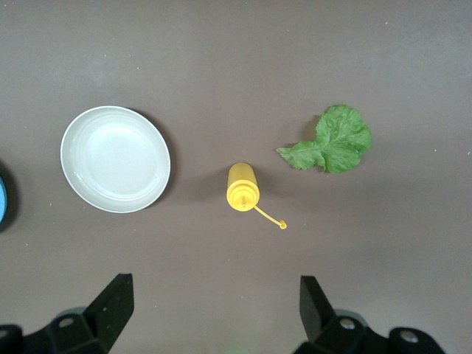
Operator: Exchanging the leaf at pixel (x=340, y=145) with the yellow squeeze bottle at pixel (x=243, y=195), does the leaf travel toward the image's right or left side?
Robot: left
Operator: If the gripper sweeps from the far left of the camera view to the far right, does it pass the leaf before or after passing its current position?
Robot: after
